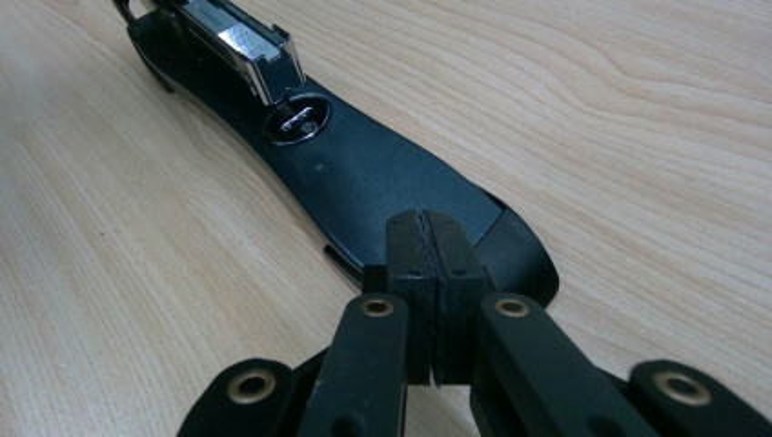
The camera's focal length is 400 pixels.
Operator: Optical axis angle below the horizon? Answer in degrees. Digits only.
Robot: 57
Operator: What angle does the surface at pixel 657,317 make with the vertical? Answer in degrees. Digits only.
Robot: 90
